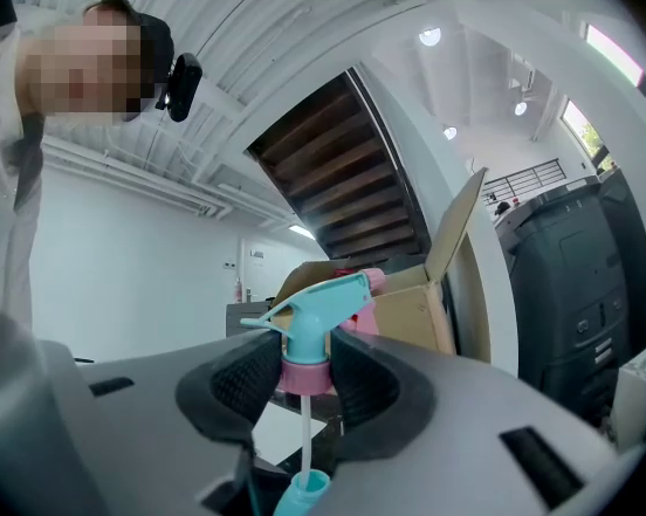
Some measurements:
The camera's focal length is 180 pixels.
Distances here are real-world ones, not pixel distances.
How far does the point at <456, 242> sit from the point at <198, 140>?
around 2.33 m
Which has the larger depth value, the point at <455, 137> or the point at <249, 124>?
the point at <455, 137>
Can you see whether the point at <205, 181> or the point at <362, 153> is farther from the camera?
the point at <205, 181>
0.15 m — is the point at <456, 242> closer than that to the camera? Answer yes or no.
no
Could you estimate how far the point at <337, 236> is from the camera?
around 2.32 m
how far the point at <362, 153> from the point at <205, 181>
around 1.87 m
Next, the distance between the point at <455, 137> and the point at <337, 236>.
around 5.36 m
